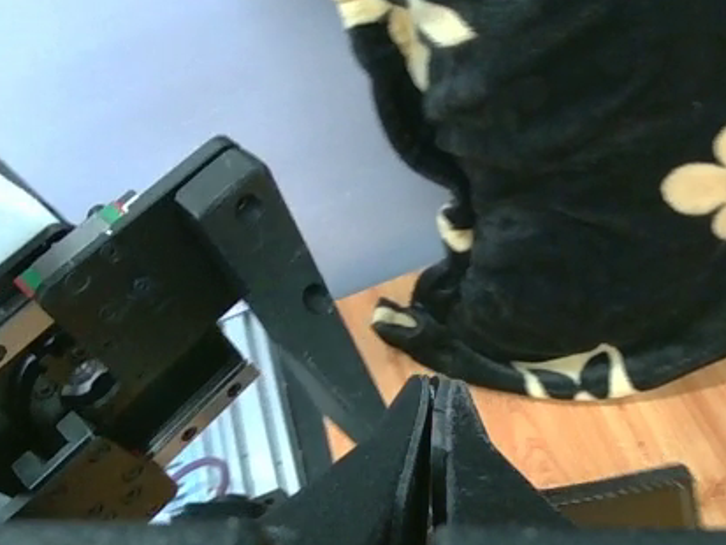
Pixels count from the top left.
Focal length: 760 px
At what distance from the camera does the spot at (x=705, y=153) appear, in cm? 45cm.
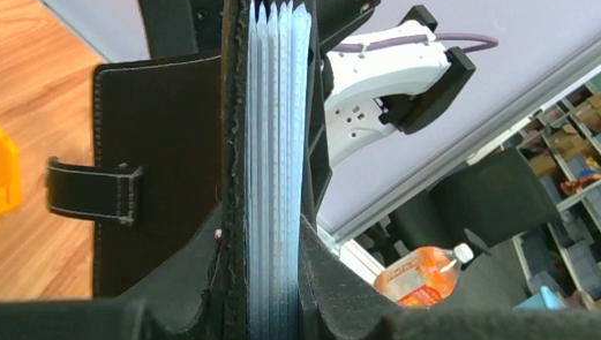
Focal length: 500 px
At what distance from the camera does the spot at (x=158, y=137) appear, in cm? 18cm.
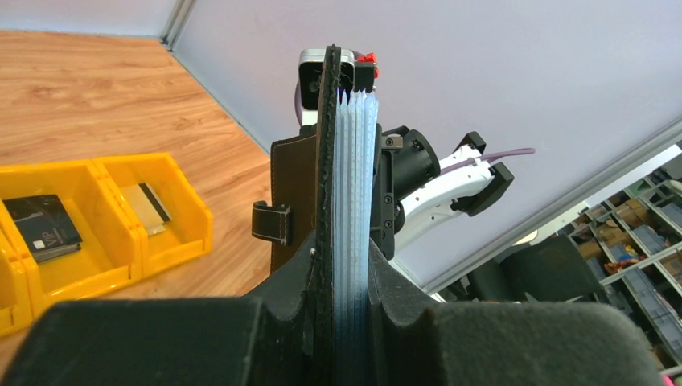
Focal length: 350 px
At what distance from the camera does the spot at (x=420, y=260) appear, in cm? 98cm.
